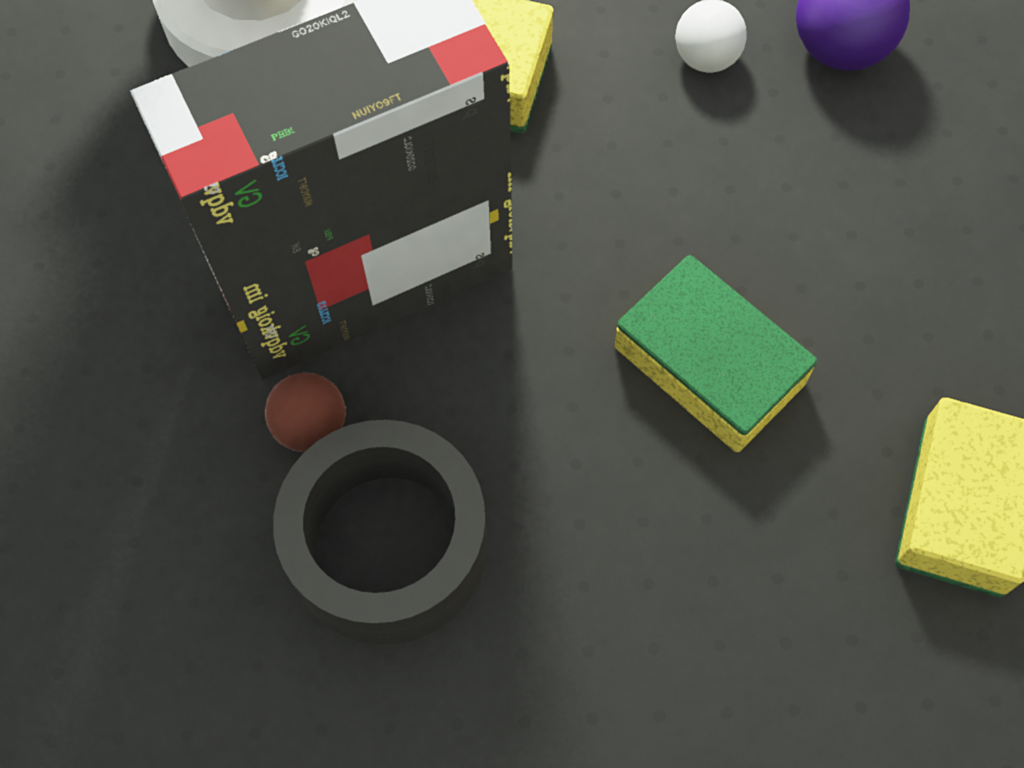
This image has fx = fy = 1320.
lens-to-ball @ column 304, row 410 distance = 68.7 cm
less depth (the sponge @ column 714, row 352 vs the box @ column 343, row 169) = The box
Euclidean distance the ball @ column 304, row 410 to point column 483, row 526 = 11.5 cm
depth of point column 805, row 420 = 72.8 cm
